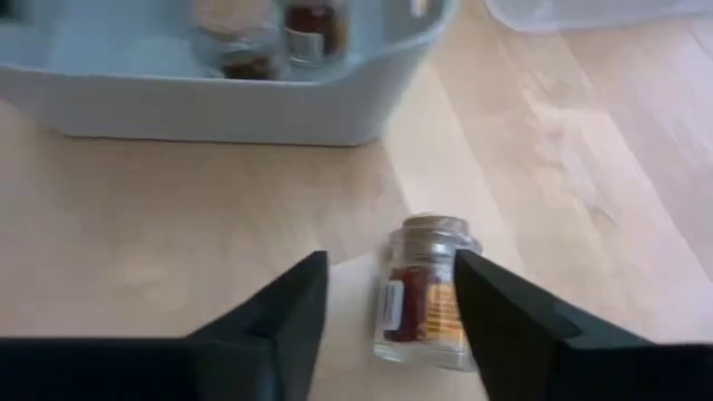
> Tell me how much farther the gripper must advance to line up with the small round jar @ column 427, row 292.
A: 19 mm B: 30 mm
A
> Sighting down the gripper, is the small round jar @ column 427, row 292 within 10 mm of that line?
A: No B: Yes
A
